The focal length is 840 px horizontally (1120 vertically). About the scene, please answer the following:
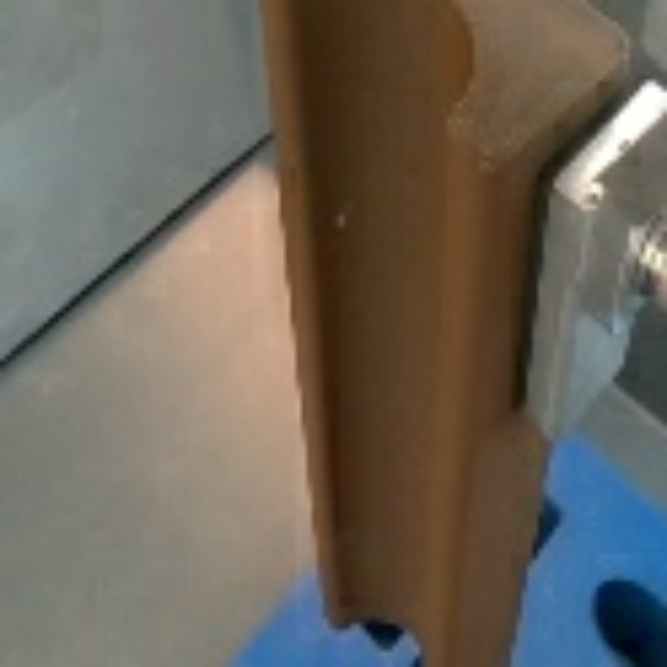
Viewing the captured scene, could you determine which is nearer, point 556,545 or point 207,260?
point 556,545

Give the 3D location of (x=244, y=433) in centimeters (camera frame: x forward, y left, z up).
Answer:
(45.9, 4.7, -4.1)

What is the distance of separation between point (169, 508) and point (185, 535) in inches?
0.61

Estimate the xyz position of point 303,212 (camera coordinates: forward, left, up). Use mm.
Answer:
(145, 5, 15)

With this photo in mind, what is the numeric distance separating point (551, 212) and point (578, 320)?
0.013 metres

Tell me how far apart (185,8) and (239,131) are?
6.5 cm

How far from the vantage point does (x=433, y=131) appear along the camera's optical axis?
12.8 centimetres

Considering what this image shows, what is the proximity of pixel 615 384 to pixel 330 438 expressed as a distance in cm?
32.6

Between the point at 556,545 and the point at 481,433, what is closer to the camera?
the point at 481,433

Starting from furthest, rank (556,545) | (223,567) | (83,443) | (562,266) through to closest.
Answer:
(83,443)
(223,567)
(556,545)
(562,266)

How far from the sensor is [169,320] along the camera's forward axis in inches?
19.72

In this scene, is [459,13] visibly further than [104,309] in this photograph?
No

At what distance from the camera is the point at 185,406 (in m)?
0.469

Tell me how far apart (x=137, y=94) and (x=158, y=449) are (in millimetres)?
174

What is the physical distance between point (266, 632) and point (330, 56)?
0.825 feet

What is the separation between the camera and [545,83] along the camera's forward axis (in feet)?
0.349

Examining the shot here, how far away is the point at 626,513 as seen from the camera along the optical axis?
0.366 metres

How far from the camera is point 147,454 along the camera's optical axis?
45.5 cm

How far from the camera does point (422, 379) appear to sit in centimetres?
15.7

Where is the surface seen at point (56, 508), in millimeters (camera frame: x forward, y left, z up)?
(441, 142, -68)

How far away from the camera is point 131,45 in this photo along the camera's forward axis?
53.2cm

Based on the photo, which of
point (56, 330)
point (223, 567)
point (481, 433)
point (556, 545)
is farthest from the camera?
point (56, 330)

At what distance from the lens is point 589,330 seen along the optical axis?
11.5 centimetres
